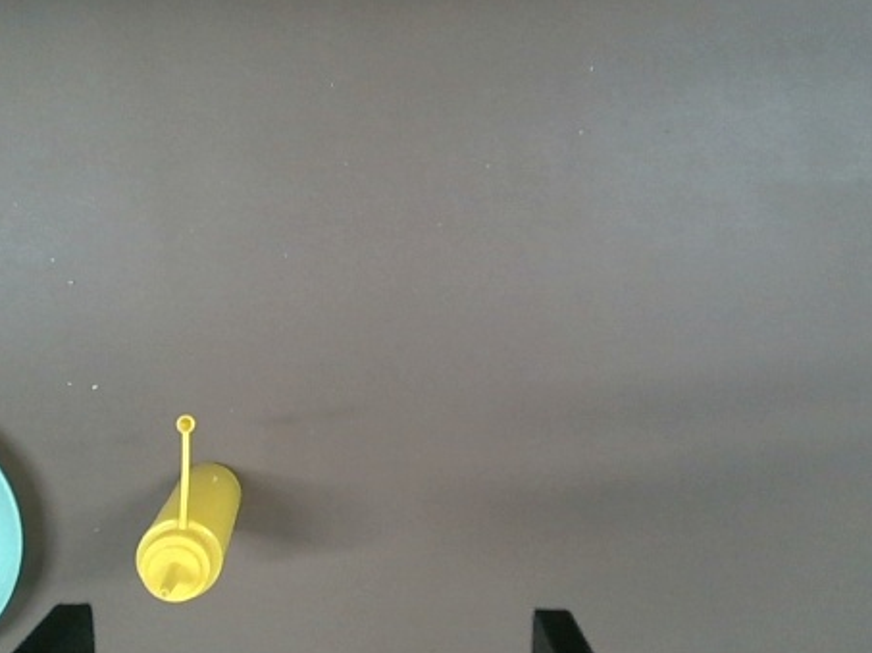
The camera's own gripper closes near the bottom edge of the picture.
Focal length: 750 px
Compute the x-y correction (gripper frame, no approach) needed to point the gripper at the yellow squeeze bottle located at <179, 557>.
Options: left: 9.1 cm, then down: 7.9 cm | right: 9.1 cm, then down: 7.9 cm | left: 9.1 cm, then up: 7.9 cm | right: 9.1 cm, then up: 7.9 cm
left: 9.1 cm, then down: 7.9 cm
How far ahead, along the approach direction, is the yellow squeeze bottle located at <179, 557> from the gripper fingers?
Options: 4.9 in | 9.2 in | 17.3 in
9.2 in
